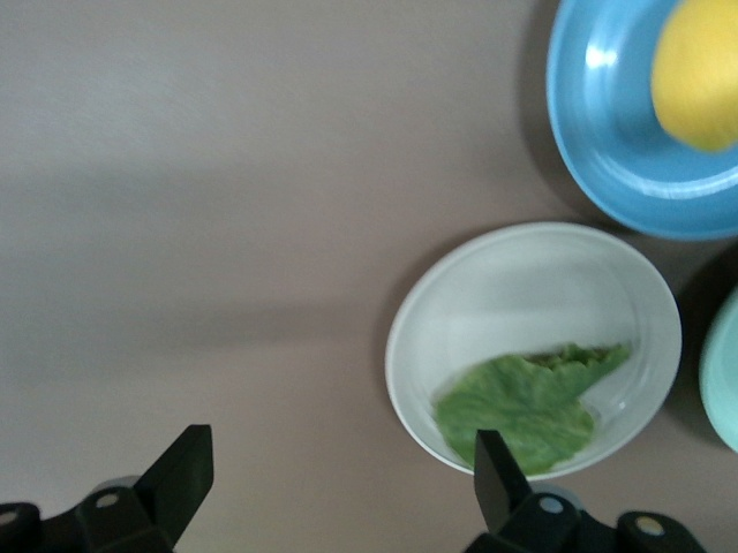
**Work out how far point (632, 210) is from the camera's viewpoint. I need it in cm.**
27.1 cm

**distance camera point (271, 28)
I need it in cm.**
25.9 cm

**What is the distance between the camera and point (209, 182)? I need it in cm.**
29.0 cm

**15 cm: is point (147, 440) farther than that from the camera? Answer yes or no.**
yes

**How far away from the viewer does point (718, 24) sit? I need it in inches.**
8.0 in

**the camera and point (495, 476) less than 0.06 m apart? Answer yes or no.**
no

